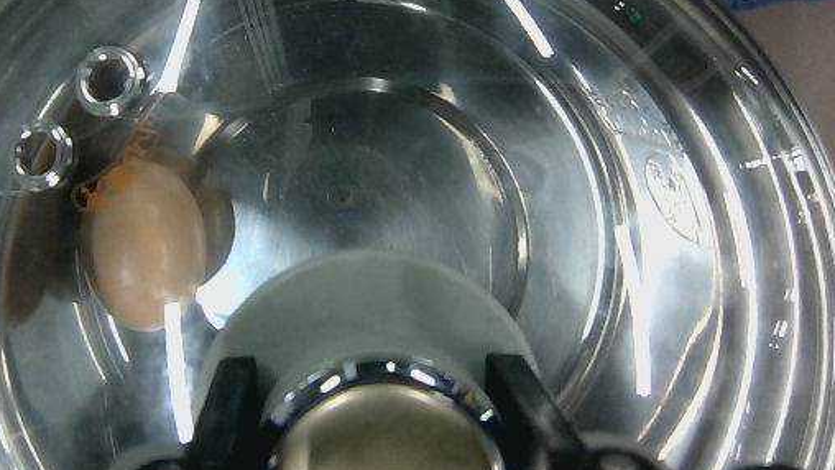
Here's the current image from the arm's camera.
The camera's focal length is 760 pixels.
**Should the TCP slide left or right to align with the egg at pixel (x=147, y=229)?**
Left.

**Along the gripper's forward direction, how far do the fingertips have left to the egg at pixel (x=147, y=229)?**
10 cm.

